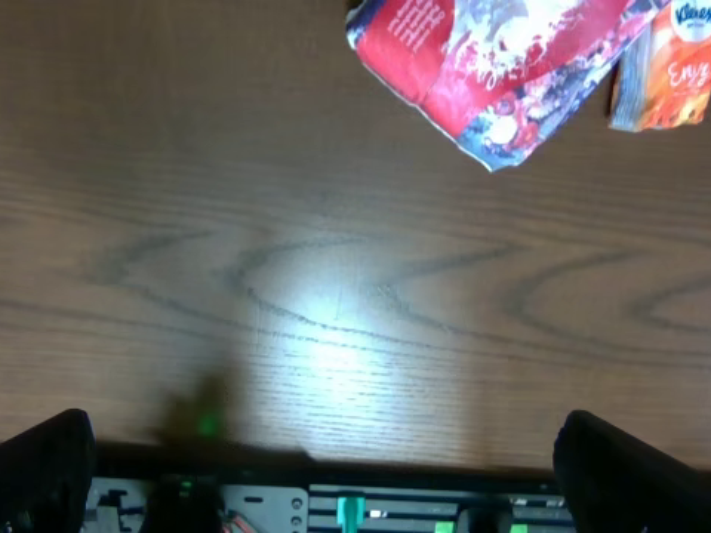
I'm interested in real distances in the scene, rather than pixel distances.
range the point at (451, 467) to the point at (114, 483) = 27.9 centimeters
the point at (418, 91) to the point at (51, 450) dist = 24.1 centimeters
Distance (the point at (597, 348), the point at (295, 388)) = 23.8 centimeters
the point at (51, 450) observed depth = 7.8 centimeters
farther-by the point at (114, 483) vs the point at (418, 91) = 10.8 centimeters
